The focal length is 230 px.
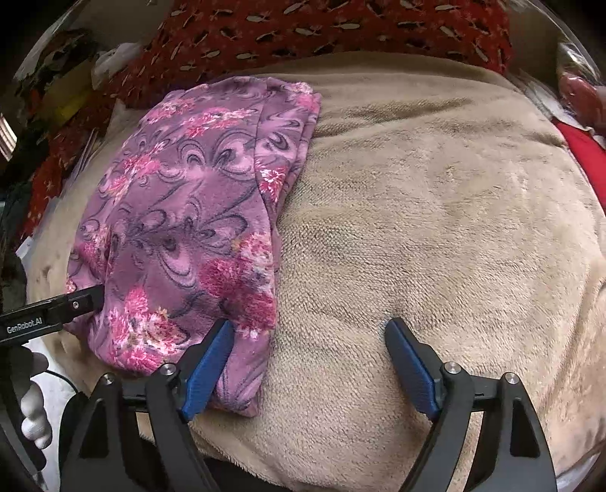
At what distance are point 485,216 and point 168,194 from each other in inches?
8.27

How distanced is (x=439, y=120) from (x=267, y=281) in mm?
198

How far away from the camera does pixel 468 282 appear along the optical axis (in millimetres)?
112

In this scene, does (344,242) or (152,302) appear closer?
(152,302)

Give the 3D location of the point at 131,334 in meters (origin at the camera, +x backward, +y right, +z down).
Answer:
(-0.098, -0.098, 0.043)

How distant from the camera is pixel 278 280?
0.136 meters

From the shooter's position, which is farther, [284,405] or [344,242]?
[344,242]

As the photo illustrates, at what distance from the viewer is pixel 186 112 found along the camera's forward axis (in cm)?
18.1

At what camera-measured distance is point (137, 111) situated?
0.448 m

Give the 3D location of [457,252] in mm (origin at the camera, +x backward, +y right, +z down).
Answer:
(-120, 92, -3)

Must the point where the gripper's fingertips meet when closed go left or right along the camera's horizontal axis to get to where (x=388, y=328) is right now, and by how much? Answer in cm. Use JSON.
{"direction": "right", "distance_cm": 4.1}

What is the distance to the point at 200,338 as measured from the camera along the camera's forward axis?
10.5 cm

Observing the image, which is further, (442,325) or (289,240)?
(289,240)

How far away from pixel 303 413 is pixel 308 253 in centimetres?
9.2

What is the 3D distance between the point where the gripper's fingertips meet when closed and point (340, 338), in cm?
2.2

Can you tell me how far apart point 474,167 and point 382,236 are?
0.340 ft

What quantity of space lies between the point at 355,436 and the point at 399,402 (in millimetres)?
28

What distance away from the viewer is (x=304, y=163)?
0.535 feet

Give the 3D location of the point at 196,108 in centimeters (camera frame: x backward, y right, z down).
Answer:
(-18.3, -11.2, -15.4)

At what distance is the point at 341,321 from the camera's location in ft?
0.395

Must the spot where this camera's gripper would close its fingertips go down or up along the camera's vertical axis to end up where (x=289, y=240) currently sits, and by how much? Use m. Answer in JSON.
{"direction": "up", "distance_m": 0.047}

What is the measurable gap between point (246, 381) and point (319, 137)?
178 millimetres

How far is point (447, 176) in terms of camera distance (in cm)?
13.8

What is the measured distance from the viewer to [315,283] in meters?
0.132

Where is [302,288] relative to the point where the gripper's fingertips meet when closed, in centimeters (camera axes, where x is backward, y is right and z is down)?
(-0.3, -0.3, -1.9)
